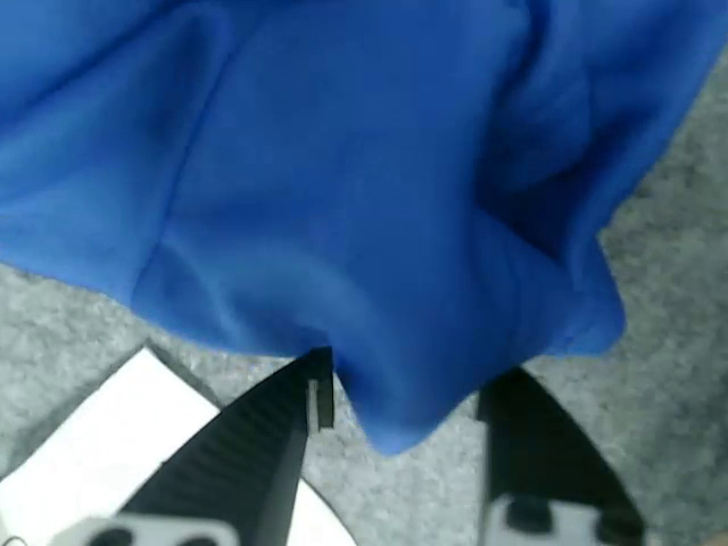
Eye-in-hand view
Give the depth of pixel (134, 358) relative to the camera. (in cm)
Approximately 13.5cm.
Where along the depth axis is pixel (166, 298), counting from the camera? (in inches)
Approximately 4.8in.
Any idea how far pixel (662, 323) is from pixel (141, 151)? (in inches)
Approximately 5.1in.
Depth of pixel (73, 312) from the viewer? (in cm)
Approximately 13.3cm.
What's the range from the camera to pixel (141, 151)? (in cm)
Approximately 11.6cm.
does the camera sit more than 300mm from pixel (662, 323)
No.
